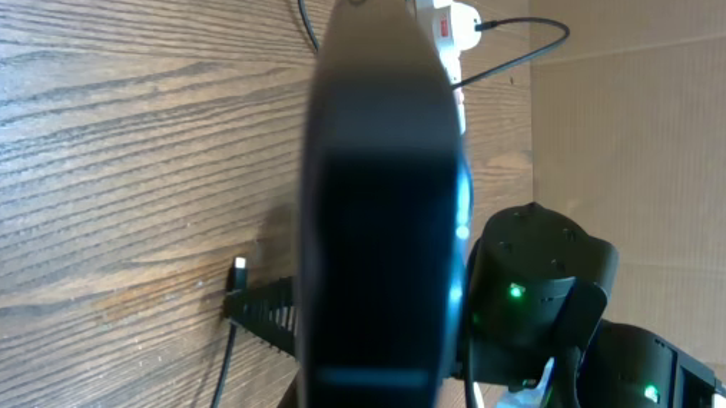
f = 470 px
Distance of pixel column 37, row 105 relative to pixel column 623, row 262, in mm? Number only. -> 939
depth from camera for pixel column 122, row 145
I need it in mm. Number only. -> 268
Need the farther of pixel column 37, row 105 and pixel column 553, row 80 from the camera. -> pixel column 553, row 80
